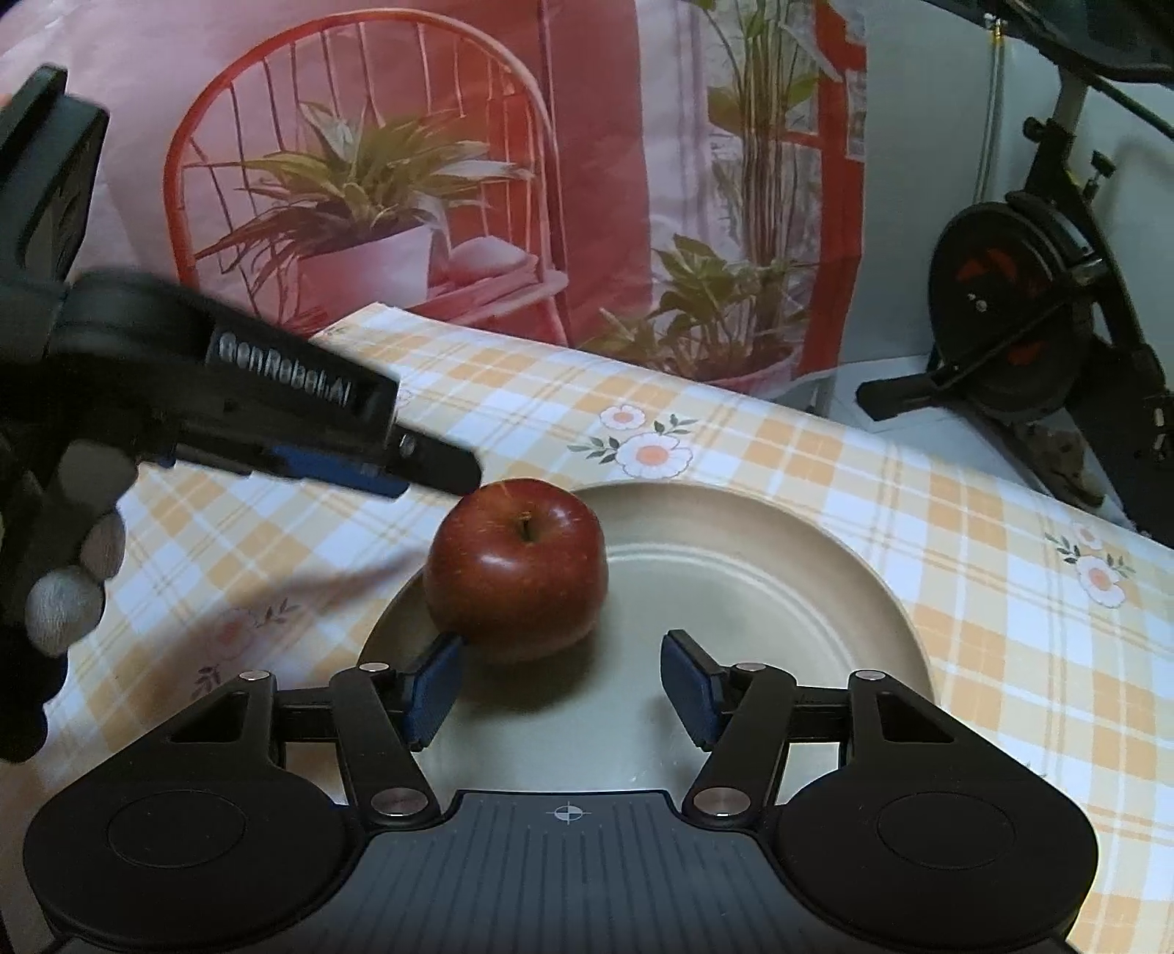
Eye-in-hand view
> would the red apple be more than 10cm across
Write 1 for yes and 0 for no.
0
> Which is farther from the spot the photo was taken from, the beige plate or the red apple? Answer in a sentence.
The beige plate is further away.
